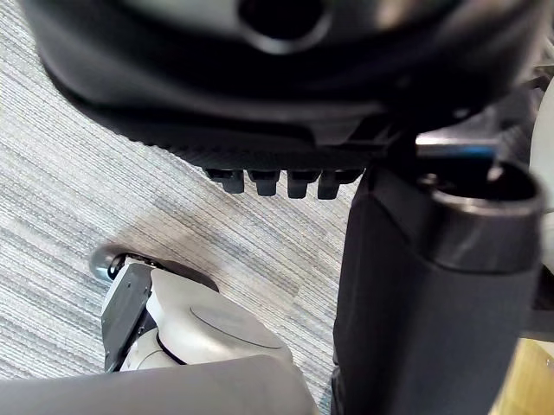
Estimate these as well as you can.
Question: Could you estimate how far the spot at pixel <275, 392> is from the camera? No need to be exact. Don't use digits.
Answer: four inches

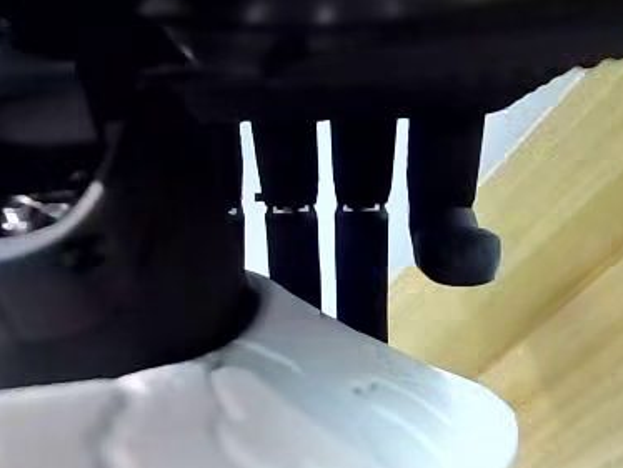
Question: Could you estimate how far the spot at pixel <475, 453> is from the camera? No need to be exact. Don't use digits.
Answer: three inches

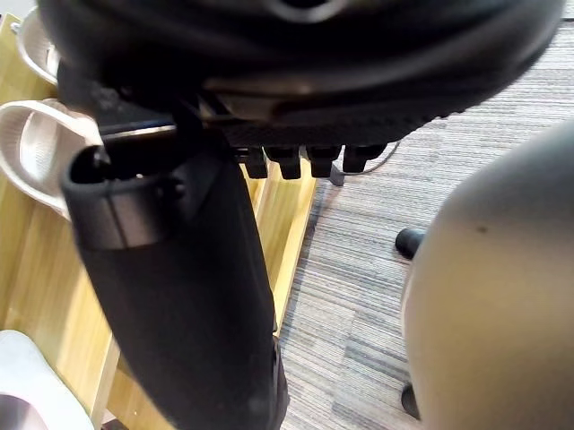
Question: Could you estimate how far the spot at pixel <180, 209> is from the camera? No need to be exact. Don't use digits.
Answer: two inches

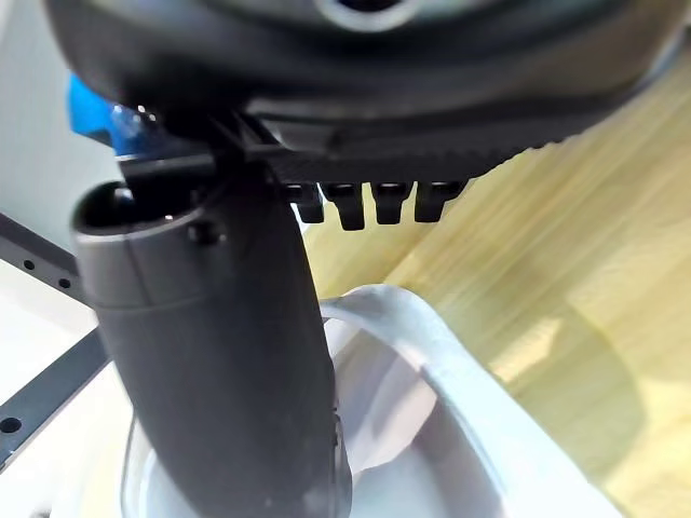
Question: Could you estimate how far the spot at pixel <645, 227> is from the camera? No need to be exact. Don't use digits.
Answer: four inches

